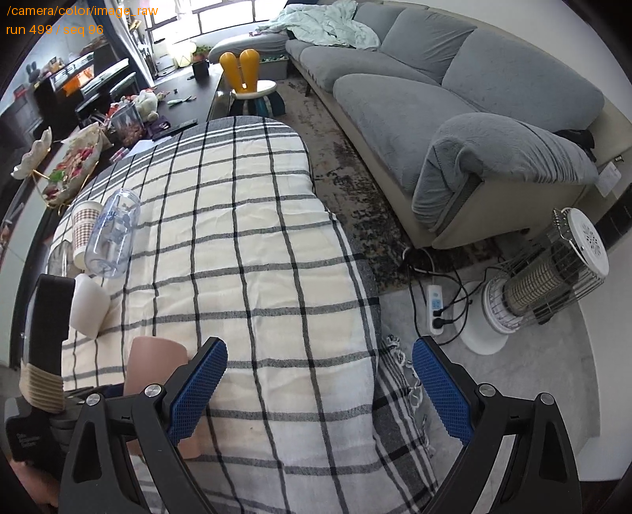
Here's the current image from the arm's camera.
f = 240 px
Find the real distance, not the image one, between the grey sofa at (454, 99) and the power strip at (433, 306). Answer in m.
0.902
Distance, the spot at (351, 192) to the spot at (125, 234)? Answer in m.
0.882
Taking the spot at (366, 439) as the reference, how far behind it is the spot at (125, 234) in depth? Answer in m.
0.072
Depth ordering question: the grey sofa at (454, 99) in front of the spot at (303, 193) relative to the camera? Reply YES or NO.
NO.
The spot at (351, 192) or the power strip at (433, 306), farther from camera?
spot at (351, 192)
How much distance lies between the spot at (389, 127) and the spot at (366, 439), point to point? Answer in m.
0.707
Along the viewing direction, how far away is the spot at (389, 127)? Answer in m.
0.582
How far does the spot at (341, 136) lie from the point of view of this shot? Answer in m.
1.187
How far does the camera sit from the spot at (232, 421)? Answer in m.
0.193
